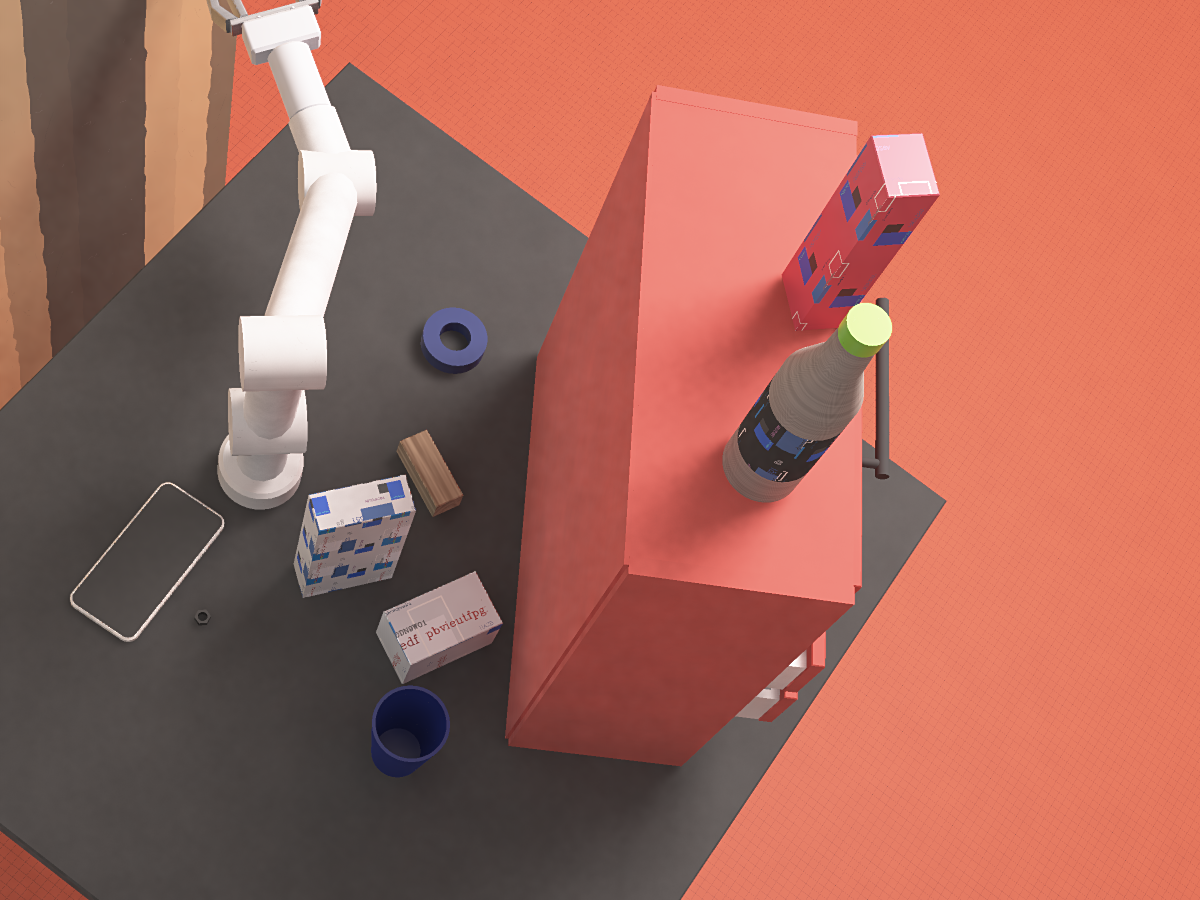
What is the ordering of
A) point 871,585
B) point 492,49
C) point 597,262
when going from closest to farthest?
point 597,262 → point 871,585 → point 492,49

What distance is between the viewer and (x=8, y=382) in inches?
87.98

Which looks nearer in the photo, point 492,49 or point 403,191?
point 403,191

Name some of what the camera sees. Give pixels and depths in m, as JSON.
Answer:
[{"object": "bottle", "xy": [804, 408], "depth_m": 1.256}, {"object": "cup", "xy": [407, 730], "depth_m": 1.758}]

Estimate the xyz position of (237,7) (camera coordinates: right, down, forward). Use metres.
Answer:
(-0.342, -0.417, 1.790)

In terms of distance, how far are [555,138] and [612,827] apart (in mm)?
1657

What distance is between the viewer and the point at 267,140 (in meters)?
3.054

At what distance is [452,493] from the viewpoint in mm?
1836

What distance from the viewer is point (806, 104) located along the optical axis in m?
3.317

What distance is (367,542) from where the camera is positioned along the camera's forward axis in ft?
5.567

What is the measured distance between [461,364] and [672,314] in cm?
50.8

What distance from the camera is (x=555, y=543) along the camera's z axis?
1655mm

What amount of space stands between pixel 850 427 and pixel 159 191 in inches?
44.64

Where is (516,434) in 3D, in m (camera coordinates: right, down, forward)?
(-0.084, -0.016, 1.906)

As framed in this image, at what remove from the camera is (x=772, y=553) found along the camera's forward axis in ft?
4.503

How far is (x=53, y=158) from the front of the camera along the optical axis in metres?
1.938

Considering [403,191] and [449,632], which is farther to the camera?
[403,191]

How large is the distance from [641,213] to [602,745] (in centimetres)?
53.7
